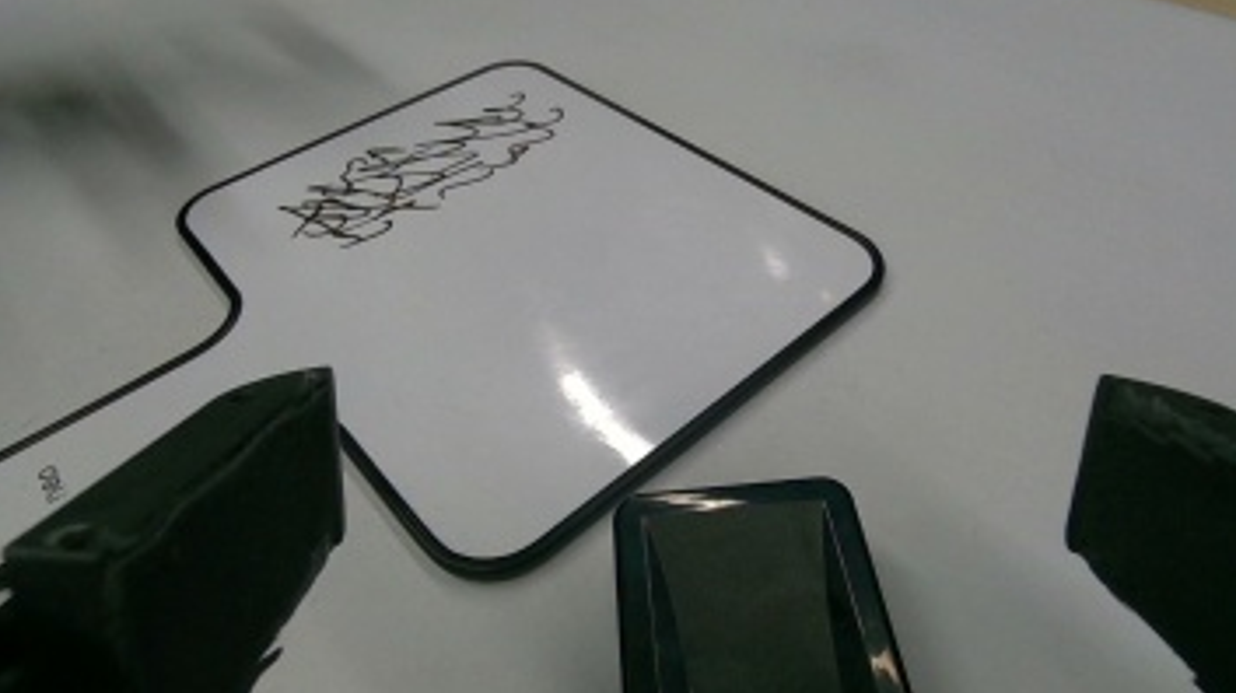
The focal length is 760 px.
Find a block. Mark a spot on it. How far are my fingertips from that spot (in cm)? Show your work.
Where the fingertips would meet: at (685, 379), depth ≈ 11.2 cm
Block: at (761, 628), depth ≈ 13.6 cm
Ahead = object depth - fingertip depth = 13.6 - 11.2 = 2.4 cm
Right of the fingertips ≈ 1.6 cm
Down from the fingertips ≈ 4.6 cm
Straight-line distance = √(ahead² + right² + down²) = √(2.4² + 1.6² + 4.6²) = 5.4 cm
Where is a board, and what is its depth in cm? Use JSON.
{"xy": [551, 285], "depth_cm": 23.7}
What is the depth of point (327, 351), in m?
0.22
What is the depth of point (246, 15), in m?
0.41
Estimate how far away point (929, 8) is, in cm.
36.4
